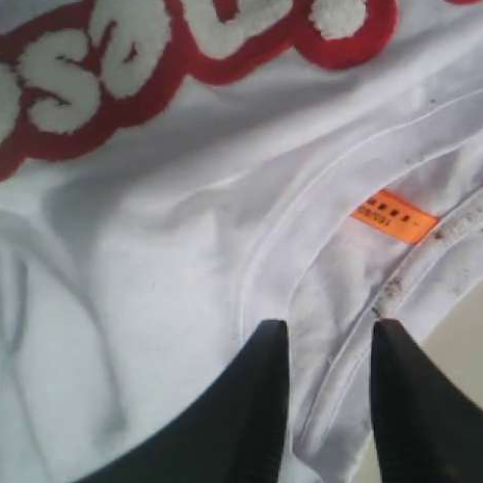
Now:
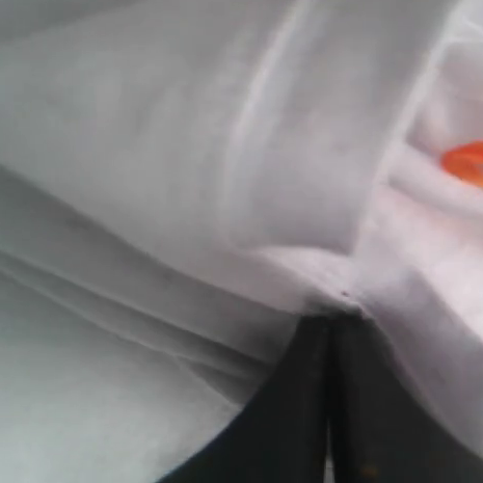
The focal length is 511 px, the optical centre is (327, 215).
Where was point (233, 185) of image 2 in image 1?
[320, 218]
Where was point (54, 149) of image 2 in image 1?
[241, 205]
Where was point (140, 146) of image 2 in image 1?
[277, 202]
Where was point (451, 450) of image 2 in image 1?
on the gripper
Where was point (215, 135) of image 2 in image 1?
[311, 194]
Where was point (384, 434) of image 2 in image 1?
on the gripper
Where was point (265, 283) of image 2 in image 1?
[339, 271]
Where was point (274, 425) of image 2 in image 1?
on the gripper
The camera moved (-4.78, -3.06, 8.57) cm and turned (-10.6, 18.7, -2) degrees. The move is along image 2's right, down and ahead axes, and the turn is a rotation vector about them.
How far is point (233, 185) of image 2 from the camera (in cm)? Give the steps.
In image 1: (320, 218)
Lens distortion: small
Corrected for the turn = (320, 218) rotated by (10.6, -18.7, 2) degrees = (146, 115)
Disparity in x = 146 − 233 = -87 px
Pixels from centre = 146 − 327 = -181 px
Depth = (focal length × move right − pixels from centre × move ahead) / disparity = (511 × (-4.78) − (-181) × 8.57) / (-87) = (-2442.58 − (-1551.17)) / (-87) = -891.41 / (-87) = 10.2 cm
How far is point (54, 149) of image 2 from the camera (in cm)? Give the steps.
In image 1: (241, 205)
Lens distortion: small
Corrected for the turn = (241, 205) rotated by (10.6, -18.7, 2) degrees = (50, 94)
Disparity in y = 94 − 149 = -55 px
Pixels from centre = 94 − 215 = -121 px
Depth = (focal length × move down − pixels from centre × move ahead) / disparity = (511 × (-3.06) − (-121) × 8.57) / (-55) = (-1563.66 − (-1036.97)) / (-55) = -526.69 / (-55) = 9.6 cm
